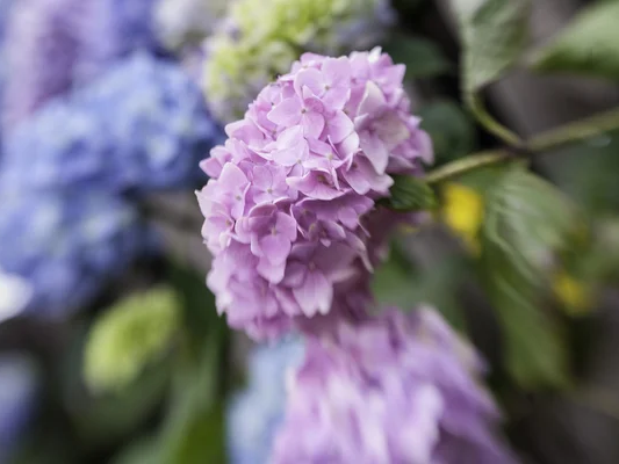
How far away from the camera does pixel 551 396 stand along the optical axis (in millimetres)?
421

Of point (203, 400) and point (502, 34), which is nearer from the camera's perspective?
point (502, 34)

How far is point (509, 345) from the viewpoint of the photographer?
0.31 m

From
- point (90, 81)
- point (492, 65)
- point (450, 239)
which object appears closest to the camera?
point (492, 65)

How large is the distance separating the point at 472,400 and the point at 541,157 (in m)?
0.20

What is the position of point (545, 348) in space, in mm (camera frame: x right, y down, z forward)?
(115, 57, 315)

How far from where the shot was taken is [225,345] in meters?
0.37

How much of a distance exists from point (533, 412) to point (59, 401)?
0.59 metres

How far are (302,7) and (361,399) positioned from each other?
131 mm

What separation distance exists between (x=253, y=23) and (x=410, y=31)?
0.09 metres

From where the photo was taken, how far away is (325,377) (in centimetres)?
22

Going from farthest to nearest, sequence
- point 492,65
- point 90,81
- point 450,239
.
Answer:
point 450,239, point 90,81, point 492,65

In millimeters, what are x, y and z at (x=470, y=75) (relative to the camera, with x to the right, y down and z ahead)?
(52, -50, 205)

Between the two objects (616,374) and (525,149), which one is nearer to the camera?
(525,149)

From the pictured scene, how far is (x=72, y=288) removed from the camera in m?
0.38

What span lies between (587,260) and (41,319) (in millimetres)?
668

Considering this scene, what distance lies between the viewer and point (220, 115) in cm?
21

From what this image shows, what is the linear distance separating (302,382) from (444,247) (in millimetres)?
227

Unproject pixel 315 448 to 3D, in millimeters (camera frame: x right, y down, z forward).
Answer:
(2, 73, 216)

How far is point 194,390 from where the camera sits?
0.39 meters

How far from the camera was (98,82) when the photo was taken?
333mm

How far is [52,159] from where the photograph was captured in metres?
0.31

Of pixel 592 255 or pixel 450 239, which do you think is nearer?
pixel 592 255
